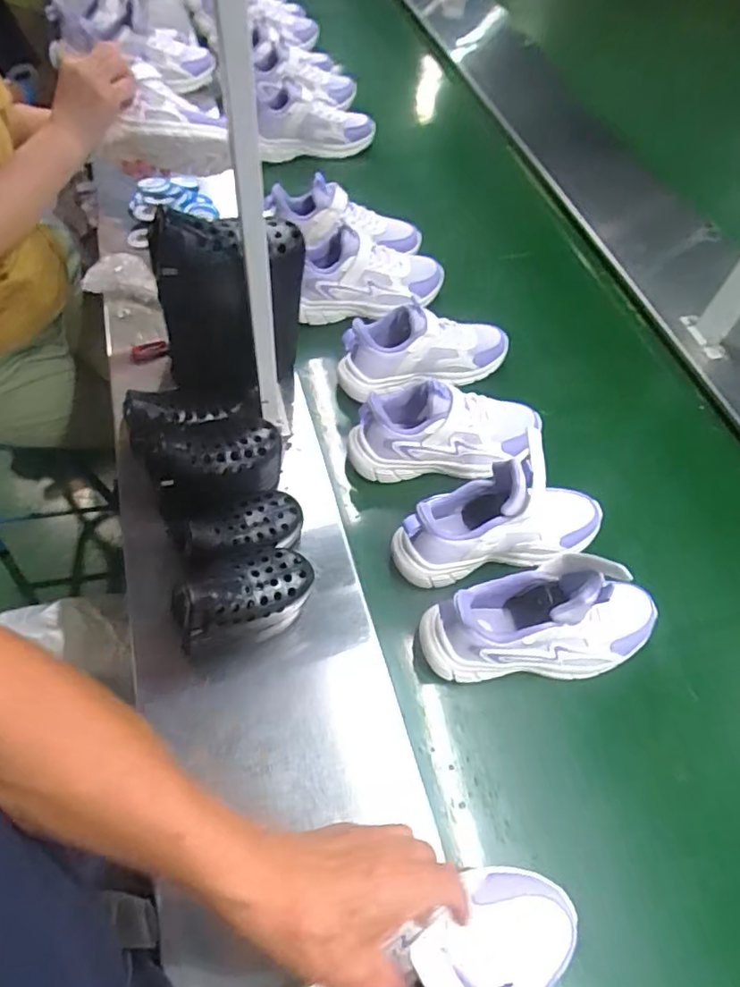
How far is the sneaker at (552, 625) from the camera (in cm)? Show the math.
Edge pixels: (429, 668), (649, 594)
Physical size across the view ≈ 22.8 cm
Size in pixels = √((649 - 429)² + (668 - 594)²) = 232 px
Focal length ≈ 590 px
Distance from the camera = focal length · physical size / size in pixels = 590 · 22.8 / 232 = 58.0 cm
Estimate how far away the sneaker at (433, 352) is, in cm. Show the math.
Edge pixels: (336, 368), (508, 338)
Physical size across the view ≈ 23.1 cm
Size in pixels = √((508 - 336)² + (368 - 338)²) = 175 px
Distance from the camera = focal length · physical size / size in pixels = 590 · 23.1 / 175 = 77.9 cm
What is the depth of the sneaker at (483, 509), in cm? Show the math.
Edge pixels: (418, 587), (569, 489)
Physical size across the view ≈ 19.5 cm
Size in pixels = √((569 - 418)² + (587 - 489)²) = 180 px
Distance from the camera = focal length · physical size / size in pixels = 590 · 19.5 / 180 = 63.9 cm
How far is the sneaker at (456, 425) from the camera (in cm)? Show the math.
Edge pixels: (348, 434), (542, 425)
Physical size across the view ≈ 23.7 cm
Size in pixels = √((542 - 348)² + (434 - 425)²) = 194 px
Distance from the camera = focal length · physical size / size in pixels = 590 · 23.7 / 194 = 72.1 cm
